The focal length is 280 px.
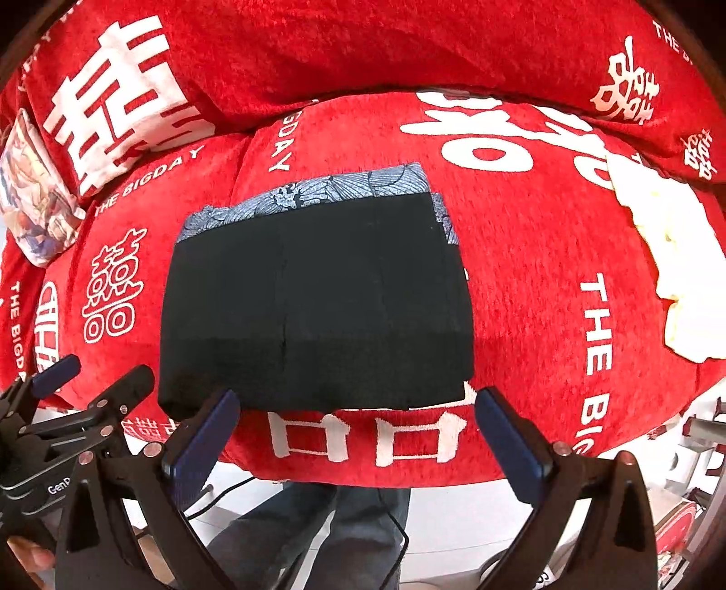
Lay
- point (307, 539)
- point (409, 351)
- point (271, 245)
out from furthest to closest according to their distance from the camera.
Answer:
point (307, 539)
point (271, 245)
point (409, 351)

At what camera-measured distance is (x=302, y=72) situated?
0.283 m

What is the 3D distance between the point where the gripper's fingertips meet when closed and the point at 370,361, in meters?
0.063

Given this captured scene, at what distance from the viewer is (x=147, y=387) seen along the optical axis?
0.128m

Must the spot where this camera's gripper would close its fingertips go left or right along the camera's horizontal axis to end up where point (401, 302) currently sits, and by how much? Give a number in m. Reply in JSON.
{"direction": "right", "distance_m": 0.029}

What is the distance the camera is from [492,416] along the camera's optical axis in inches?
3.67

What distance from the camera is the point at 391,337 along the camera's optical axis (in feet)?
0.631

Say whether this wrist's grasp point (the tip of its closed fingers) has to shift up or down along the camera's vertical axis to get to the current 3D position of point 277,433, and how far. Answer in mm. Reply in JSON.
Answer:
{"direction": "down", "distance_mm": 94}

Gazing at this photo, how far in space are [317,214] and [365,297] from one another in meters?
0.079

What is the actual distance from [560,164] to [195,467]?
44.6 centimetres

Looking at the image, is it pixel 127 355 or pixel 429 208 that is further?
pixel 127 355

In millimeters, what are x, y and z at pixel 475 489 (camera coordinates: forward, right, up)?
(658, 349, -536)

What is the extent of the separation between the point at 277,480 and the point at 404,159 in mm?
423

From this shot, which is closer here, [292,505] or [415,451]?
[415,451]

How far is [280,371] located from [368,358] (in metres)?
0.066

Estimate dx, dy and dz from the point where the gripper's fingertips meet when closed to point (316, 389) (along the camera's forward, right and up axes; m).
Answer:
(0.064, -0.031, -0.021)

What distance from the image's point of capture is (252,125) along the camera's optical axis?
14.59 inches

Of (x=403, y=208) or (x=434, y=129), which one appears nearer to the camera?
(x=403, y=208)

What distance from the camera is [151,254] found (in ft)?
1.058

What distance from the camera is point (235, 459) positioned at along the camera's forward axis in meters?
0.302

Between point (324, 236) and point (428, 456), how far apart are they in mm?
226

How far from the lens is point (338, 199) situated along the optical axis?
216 millimetres

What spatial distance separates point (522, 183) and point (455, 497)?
32.12 inches

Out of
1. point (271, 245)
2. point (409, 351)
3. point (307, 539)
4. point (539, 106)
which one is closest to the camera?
point (409, 351)

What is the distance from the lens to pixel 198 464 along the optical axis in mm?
73

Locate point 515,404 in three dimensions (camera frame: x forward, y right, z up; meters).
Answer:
(0.229, 0.152, -0.091)

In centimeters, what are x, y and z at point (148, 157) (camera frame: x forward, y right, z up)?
(38.1, -41.8, 30.1)
